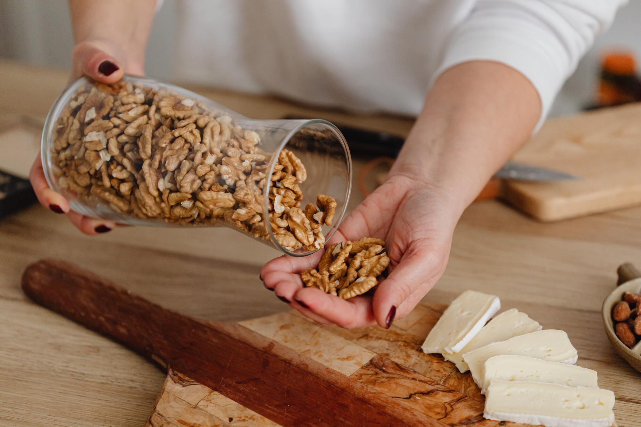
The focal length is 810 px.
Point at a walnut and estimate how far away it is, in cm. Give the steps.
Location: (300, 226)
Opposite edges: (290, 208), (309, 244)
Size in the image = √((309 − 290)² + (244 − 208)²) = 41 px
Physical size ≈ 2.6 cm
Distance from the camera = focal length × physical size ÷ size in the image = 810 × 2.6 ÷ 41 = 51.4 cm
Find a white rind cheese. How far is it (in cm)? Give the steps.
Location: (536, 371)
Opposite edges: (483, 367), (596, 376)
Size in the image = √((596 − 483)² + (376 − 367)²) = 113 px
Physical size ≈ 7.0 cm
Distance from the camera = focal length × physical size ÷ size in the image = 810 × 7.0 ÷ 113 = 50.2 cm
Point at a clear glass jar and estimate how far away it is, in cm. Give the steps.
Location: (195, 163)
Opposite edges: (44, 132), (346, 196)
Size in the image = √((346 − 44)² + (196 − 132)²) = 309 px
Physical size ≈ 19.4 cm
Distance from the camera = focal length × physical size ÷ size in the image = 810 × 19.4 ÷ 309 = 50.9 cm
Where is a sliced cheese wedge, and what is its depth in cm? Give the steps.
Location: (524, 347)
Opposite edges: (464, 359), (570, 343)
Size in the image = √((570 − 464)² + (359 − 343)²) = 107 px
Physical size ≈ 6.9 cm
Distance from the camera = focal length × physical size ÷ size in the image = 810 × 6.9 ÷ 107 = 52.2 cm
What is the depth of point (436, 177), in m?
0.585
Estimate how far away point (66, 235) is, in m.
0.687
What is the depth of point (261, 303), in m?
0.609
